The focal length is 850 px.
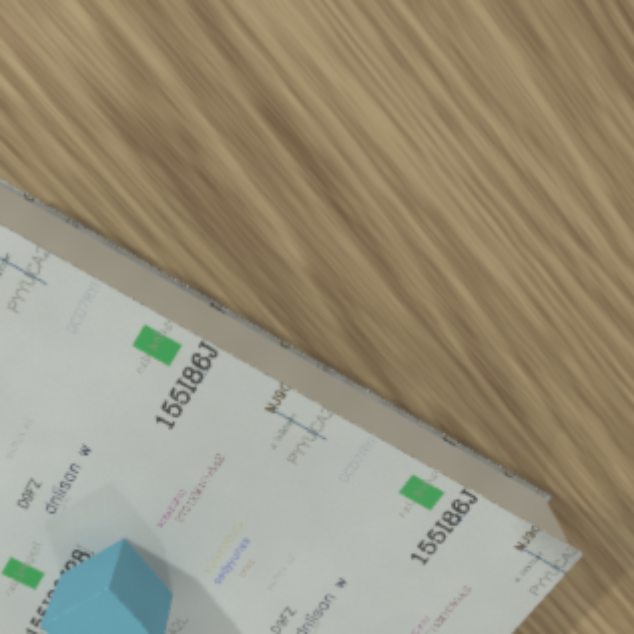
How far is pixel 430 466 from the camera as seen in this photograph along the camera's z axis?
0.805 feet

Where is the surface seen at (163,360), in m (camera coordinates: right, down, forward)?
(-0.042, 0.012, 0.231)

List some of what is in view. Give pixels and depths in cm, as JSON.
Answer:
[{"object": "block", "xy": [109, 610], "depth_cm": 22.8}, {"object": "book", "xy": [173, 454], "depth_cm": 24.0}]

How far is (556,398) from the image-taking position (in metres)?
0.277

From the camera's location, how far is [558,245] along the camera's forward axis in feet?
0.856

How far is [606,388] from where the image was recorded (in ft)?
0.907

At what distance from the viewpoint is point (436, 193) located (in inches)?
10.03

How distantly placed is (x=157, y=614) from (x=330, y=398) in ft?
0.267

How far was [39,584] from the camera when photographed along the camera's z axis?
0.831 feet

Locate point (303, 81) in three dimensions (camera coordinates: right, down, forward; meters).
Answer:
(-0.004, -0.065, 0.243)

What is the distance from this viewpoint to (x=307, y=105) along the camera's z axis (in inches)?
9.67

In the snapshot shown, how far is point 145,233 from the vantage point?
0.255m
